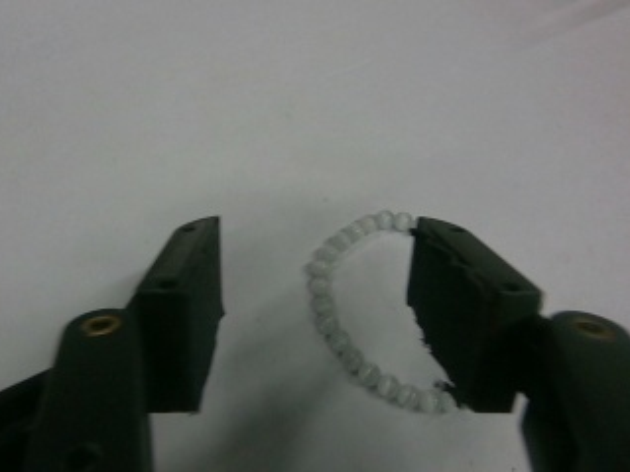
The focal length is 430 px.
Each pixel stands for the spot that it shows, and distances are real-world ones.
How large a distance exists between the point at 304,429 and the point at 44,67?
0.542 ft

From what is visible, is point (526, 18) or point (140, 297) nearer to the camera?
point (140, 297)

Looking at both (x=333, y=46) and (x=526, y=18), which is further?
(x=526, y=18)

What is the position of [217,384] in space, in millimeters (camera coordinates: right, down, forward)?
(-26, 40, 112)

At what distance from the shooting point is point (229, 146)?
15.2 centimetres

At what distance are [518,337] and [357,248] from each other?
0.066 metres

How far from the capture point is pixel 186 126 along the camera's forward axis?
154 mm

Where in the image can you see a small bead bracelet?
(329, 325)

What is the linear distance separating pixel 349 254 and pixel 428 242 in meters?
0.043

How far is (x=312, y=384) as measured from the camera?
4.54 inches

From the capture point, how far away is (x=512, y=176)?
0.159 metres

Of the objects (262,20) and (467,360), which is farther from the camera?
(262,20)

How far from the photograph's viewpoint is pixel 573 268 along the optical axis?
143 millimetres

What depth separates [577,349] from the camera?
0.218 feet

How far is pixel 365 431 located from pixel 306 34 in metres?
0.159

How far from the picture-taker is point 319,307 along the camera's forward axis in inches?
4.97

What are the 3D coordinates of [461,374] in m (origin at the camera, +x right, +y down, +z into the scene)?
(0.027, 0.026, 0.083)

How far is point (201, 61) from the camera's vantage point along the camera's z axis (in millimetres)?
172
